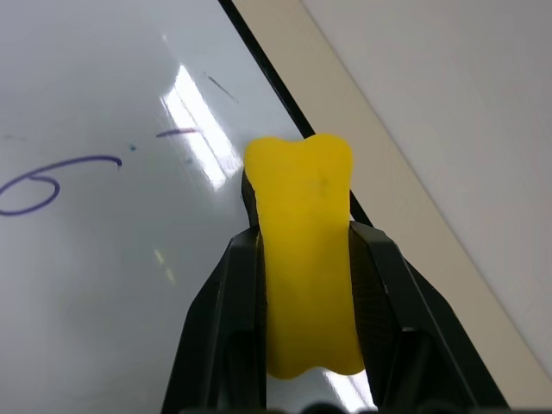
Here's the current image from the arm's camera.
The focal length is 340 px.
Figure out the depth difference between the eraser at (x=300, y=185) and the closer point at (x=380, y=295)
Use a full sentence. The range offset of the eraser at (x=300, y=185) beyond the point at (x=380, y=295) is 0.028 meters.
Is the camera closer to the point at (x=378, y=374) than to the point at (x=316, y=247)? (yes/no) yes
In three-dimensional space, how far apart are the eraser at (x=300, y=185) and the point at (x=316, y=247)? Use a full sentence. The distance from the eraser at (x=300, y=185) to the point at (x=316, y=247) is 0.018 meters.
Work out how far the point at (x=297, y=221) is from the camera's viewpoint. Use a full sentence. Looking through the camera, the point at (x=297, y=221) is about 0.094 meters away.
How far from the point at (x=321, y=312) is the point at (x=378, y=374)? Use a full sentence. From the point at (x=378, y=374) to the point at (x=321, y=312) it is 0.021 meters.
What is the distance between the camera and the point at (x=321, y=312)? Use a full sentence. The point at (x=321, y=312) has a depth from the camera of 0.087 meters.
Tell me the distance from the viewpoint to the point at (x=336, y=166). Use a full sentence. The point at (x=336, y=166) is at a depth of 0.101 meters.
